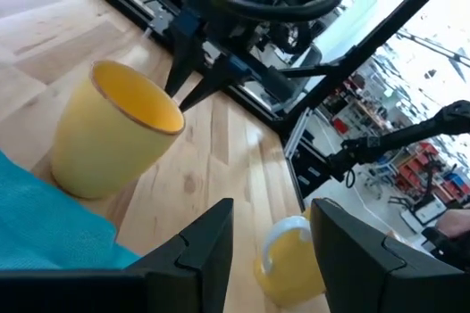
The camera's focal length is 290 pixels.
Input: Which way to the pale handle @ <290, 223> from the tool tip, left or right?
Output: Right
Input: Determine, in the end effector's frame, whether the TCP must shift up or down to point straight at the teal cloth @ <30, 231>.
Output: Down
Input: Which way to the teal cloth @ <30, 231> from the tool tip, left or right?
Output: Left
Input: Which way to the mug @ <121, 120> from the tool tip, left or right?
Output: Left
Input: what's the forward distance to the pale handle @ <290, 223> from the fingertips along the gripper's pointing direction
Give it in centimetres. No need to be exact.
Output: 16 cm
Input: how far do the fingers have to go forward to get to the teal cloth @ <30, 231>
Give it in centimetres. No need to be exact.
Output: 8 cm
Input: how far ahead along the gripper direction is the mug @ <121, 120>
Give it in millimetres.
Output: 109 mm
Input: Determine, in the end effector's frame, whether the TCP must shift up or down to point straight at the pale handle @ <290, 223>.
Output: Down
